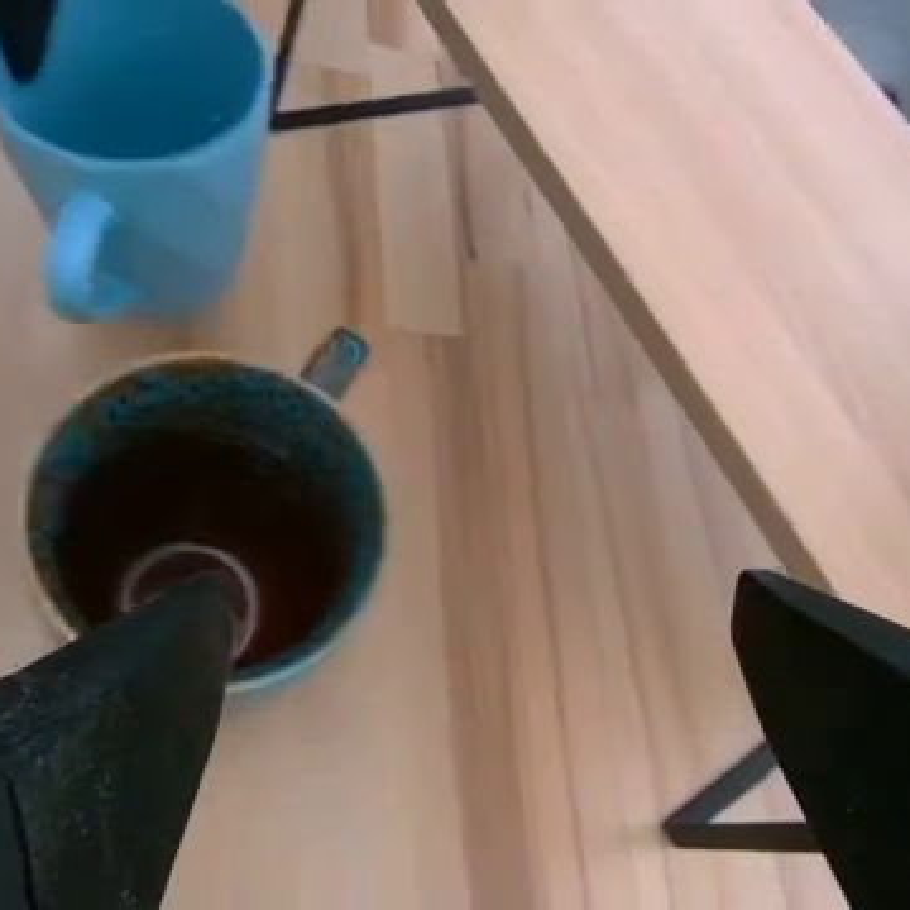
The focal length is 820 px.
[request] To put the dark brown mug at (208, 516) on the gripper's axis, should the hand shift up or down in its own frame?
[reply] down
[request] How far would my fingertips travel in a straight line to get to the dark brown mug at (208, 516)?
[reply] about 21.3 cm
